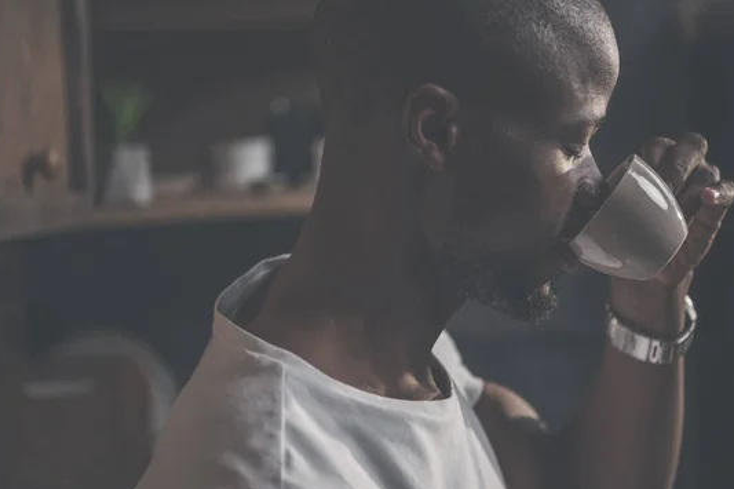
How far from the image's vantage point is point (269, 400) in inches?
26.3

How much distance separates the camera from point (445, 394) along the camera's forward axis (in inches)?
31.9

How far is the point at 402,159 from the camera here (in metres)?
0.69

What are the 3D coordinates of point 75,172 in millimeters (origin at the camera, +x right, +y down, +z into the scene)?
(-382, -94, 1321)

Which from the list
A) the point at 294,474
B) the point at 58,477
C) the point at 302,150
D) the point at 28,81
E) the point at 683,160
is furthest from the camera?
the point at 302,150

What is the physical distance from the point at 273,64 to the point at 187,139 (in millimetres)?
214

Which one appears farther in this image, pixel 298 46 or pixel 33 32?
pixel 298 46

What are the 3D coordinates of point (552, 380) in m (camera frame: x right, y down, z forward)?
(0.38, 0.28, 2.03)

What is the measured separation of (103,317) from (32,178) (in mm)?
789

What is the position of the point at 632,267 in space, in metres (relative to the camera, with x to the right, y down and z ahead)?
(0.19, 0.02, 0.73)

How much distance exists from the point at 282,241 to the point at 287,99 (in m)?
0.27

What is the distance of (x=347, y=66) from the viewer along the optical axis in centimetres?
69

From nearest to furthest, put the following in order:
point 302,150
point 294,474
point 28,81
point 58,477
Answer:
point 294,474 < point 28,81 < point 58,477 < point 302,150

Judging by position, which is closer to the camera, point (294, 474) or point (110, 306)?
point (294, 474)

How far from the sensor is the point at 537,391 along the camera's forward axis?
6.66ft

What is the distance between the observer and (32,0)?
3.75 feet

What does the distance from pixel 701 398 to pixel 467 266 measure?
1292 millimetres

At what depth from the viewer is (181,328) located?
1923mm

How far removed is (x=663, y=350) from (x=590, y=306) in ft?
3.88

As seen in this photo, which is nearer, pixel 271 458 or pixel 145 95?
pixel 271 458

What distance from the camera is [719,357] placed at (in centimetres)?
178

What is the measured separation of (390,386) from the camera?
741mm

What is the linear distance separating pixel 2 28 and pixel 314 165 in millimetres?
769
